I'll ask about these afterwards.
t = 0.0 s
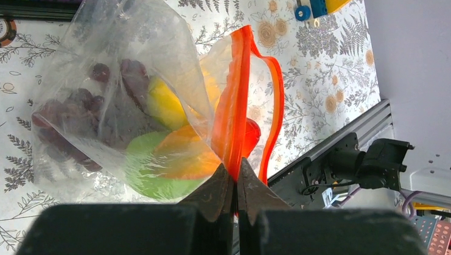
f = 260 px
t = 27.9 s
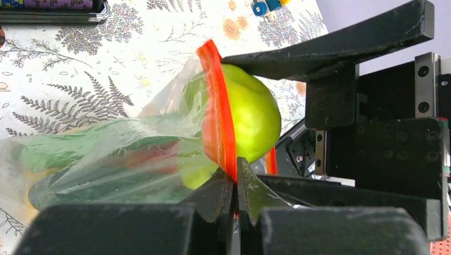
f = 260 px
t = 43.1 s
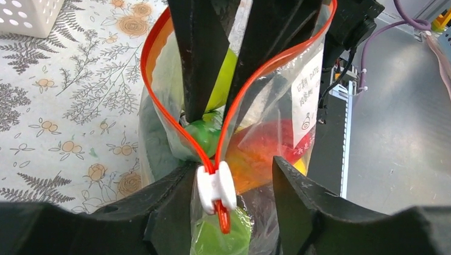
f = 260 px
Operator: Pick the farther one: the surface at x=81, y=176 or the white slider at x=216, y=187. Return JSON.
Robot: {"answer": "surface at x=81, y=176"}
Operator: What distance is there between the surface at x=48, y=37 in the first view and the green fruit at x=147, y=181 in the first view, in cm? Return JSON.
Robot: {"answer_cm": 18.7}
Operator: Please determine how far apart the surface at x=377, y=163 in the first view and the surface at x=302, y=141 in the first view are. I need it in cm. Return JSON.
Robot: {"answer_cm": 13.6}
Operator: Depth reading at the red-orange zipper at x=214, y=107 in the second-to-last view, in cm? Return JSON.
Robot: {"answer_cm": 14.4}
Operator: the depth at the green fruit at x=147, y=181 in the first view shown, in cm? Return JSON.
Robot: {"answer_cm": 22.3}
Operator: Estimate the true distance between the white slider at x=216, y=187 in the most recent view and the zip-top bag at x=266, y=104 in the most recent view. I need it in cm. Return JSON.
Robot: {"answer_cm": 4.9}
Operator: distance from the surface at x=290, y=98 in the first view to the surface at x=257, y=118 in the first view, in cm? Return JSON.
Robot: {"answer_cm": 9.1}
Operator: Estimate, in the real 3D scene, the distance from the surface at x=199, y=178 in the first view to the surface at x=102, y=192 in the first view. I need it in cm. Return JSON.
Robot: {"answer_cm": 16.8}
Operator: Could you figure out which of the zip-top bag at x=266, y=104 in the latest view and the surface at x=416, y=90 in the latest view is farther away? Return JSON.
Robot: {"answer": "surface at x=416, y=90 in the latest view"}
